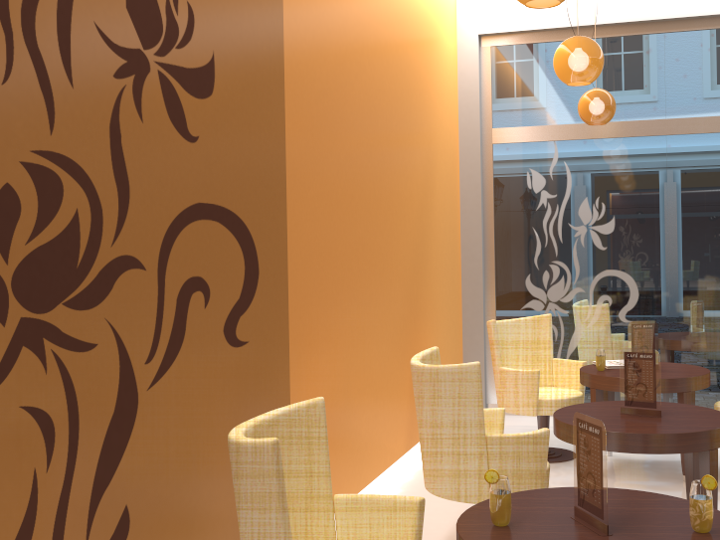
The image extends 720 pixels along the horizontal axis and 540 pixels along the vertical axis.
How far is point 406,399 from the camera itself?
6273mm

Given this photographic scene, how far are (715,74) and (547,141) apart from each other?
1543mm

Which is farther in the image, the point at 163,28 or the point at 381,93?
the point at 381,93

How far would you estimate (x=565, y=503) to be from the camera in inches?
115

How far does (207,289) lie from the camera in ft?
11.6

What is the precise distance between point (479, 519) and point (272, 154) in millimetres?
2054

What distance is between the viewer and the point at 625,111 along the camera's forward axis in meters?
7.67

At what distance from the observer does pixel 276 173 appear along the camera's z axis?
4184mm

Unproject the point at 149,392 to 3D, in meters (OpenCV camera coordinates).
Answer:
(-0.73, 0.43, 3.14)

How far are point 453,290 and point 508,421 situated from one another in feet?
4.11

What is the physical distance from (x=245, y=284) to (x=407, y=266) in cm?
262

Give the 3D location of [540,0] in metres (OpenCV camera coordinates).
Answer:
(0.74, -1.11, 3.56)

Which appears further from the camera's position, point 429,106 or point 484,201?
point 484,201

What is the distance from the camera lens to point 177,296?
3320 millimetres

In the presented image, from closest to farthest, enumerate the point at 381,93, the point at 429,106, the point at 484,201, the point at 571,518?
the point at 571,518, the point at 381,93, the point at 429,106, the point at 484,201

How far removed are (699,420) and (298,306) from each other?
2.04 m

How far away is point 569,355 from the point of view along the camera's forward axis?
25.9 ft

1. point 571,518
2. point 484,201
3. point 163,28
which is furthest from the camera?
point 484,201

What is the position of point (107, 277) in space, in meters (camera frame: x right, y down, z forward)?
(-0.81, 0.02, 2.91)

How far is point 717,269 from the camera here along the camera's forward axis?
7464mm

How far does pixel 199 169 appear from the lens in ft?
11.4

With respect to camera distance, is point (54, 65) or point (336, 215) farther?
point (336, 215)

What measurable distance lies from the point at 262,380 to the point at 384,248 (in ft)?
6.57
